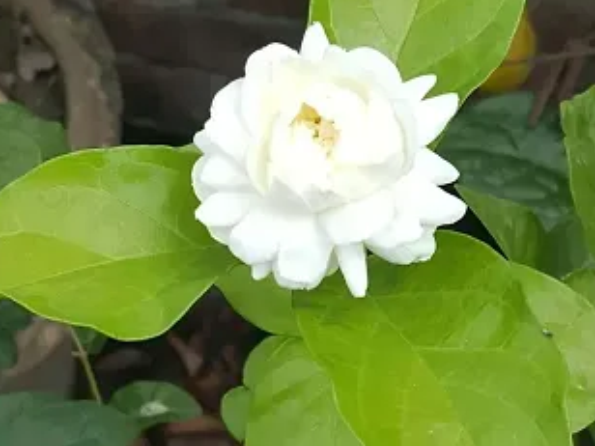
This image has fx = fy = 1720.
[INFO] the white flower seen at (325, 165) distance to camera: 12 inches
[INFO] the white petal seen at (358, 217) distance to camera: 12 inches
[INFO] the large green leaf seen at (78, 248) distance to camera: 13 inches
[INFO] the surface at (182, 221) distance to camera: 13 inches
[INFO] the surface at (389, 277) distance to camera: 13 inches
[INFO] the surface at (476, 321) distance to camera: 13 inches
